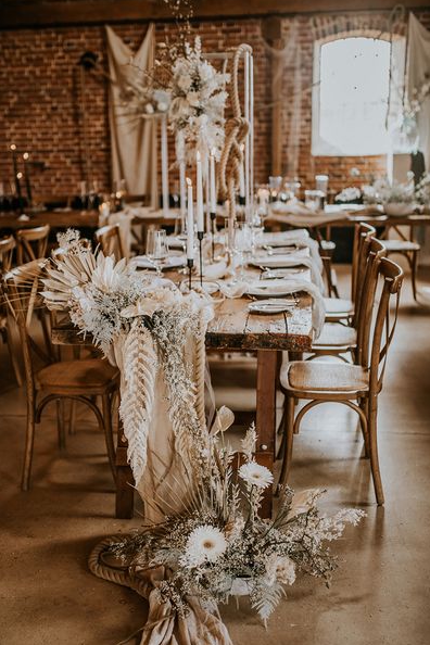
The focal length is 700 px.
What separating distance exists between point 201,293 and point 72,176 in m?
6.61

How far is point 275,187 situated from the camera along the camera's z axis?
20.5 feet

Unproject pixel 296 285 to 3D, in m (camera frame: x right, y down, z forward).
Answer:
(0.34, -0.15, 2.86)

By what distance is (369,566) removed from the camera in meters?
2.31

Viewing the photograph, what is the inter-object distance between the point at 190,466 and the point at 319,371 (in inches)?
33.4

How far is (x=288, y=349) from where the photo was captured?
2347 millimetres

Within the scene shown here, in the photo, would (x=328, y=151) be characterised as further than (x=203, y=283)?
Yes

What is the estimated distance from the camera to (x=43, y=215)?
249 inches

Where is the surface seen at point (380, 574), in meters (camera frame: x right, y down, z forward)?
(0.54, 0.82, 2.26)

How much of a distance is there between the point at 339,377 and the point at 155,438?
2.87ft

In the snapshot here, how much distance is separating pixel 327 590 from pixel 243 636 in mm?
339

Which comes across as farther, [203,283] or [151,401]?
[203,283]

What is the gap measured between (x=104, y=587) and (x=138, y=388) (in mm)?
672

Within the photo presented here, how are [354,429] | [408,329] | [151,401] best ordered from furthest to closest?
[408,329], [354,429], [151,401]

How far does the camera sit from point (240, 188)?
4258 mm

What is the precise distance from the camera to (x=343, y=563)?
233 cm

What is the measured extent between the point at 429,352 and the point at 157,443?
9.65 feet

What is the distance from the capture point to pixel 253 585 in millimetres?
2062

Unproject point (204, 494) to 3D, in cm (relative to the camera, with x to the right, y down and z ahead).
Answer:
(-3, 53, 216)

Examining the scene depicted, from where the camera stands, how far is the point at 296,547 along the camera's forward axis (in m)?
2.15

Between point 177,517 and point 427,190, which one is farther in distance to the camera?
point 427,190

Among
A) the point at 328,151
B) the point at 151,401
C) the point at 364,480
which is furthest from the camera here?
the point at 328,151

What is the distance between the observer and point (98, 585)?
2.25m
